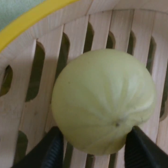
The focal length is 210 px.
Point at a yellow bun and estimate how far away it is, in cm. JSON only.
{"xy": [103, 100], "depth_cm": 9.9}
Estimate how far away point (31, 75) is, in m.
0.129
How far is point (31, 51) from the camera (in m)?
0.125
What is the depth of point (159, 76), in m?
0.151
